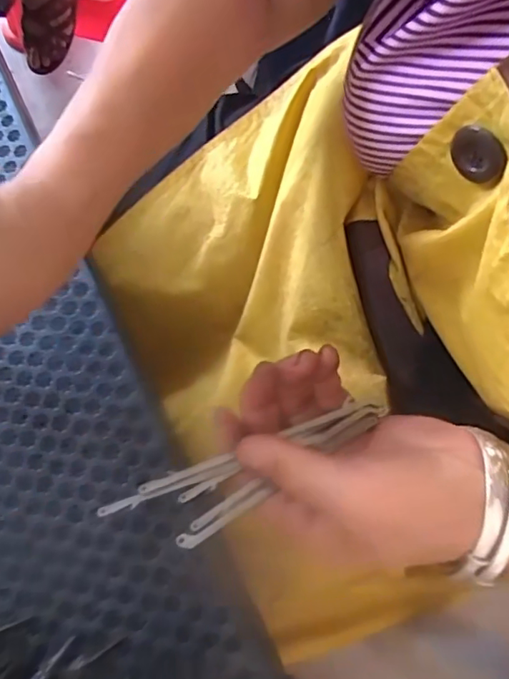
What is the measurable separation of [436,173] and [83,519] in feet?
0.751

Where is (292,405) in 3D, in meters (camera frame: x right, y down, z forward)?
(0.016, 0.032, 0.258)

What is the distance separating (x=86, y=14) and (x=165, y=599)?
946 millimetres

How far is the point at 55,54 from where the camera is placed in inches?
33.20

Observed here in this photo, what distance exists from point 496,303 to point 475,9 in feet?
0.365

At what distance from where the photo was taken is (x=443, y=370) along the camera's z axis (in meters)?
0.306

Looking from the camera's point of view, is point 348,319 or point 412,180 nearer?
point 412,180

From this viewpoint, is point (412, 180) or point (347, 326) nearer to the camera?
point (412, 180)

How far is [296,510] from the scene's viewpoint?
0.782ft

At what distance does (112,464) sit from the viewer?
24.1 cm

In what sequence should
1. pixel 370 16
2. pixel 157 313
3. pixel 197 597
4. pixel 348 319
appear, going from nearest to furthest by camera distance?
pixel 197 597, pixel 370 16, pixel 348 319, pixel 157 313

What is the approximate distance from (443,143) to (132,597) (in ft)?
0.795

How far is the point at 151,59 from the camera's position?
0.749 feet

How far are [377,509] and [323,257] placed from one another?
0.522 feet

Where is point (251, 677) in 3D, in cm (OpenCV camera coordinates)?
(-0.3, 14.3, 22.1)

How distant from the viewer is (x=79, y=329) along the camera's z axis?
0.839ft

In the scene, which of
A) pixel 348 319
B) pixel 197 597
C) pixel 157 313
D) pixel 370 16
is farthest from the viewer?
pixel 157 313

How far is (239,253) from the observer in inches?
15.16

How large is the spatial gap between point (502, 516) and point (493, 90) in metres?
0.158

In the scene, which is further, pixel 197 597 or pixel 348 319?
pixel 348 319

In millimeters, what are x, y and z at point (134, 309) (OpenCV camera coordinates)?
(-98, -23, 396)

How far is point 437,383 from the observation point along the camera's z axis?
1.018 feet

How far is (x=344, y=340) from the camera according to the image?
33.2 centimetres
